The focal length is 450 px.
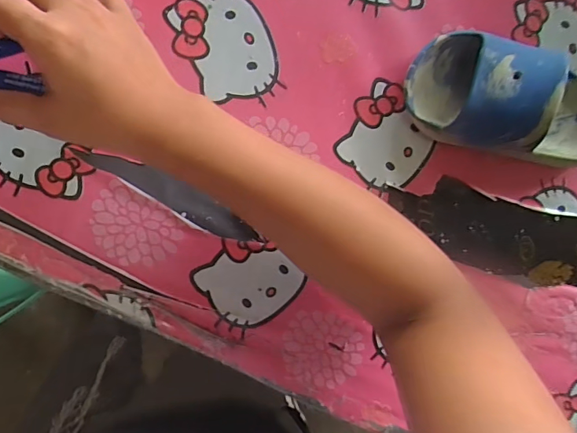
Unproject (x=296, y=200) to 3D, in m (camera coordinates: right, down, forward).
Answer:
(0.005, -0.010, 0.279)

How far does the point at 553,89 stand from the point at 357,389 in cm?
26.5

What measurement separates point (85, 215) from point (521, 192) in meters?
0.35

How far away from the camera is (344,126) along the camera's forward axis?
1.188ft

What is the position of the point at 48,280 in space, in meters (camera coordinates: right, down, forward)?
(-0.171, 0.046, 0.312)

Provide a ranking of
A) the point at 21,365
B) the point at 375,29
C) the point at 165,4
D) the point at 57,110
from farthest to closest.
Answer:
the point at 21,365 > the point at 375,29 > the point at 165,4 > the point at 57,110

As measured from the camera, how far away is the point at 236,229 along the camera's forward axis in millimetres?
345

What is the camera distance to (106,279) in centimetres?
32.2

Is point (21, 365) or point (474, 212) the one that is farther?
point (21, 365)

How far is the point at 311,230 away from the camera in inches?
11.10

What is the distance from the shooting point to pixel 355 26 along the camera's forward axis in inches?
14.23

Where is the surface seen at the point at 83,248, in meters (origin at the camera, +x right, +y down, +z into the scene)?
(-0.148, 0.023, 0.318)

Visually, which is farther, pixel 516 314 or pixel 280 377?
pixel 516 314

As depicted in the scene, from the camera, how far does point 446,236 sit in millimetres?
387

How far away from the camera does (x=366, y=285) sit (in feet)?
0.95

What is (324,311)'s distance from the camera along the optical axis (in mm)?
362

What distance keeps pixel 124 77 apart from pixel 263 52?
0.447 feet

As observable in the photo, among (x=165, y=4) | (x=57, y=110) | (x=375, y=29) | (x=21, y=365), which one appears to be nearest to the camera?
(x=57, y=110)

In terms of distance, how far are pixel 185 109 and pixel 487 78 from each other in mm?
222

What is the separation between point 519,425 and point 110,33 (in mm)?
279

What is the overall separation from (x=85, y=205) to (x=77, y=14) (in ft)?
0.45

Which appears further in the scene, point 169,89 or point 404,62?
point 404,62

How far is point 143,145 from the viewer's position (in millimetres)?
250
